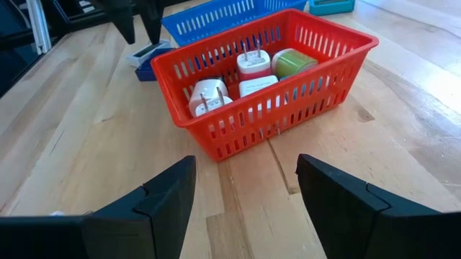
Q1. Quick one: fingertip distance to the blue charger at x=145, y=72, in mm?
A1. The fingertips are 245 millimeters from the blue charger at x=145, y=72.

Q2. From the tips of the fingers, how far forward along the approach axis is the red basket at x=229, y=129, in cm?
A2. Around 5.5 centimeters to go.

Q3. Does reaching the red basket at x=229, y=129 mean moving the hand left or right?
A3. From what I can see, left.

